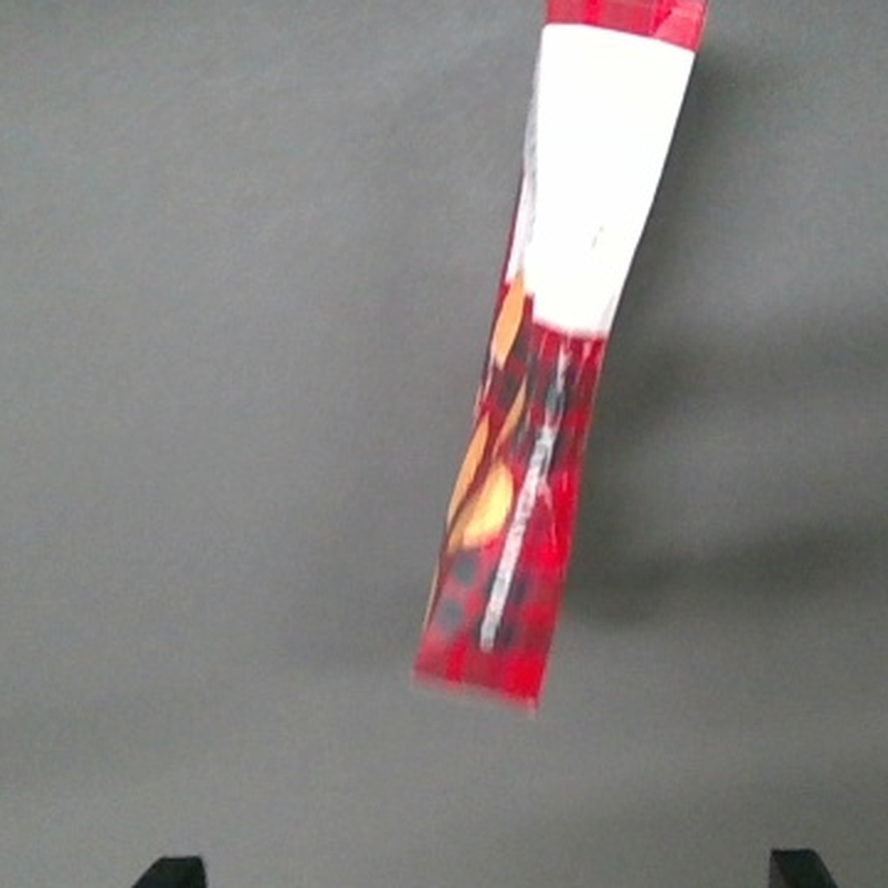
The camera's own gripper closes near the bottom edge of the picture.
Query: What is the separation between the fingertips and the red cookie box at [558, 321] in inches?
Result: approx. 6.0 inches
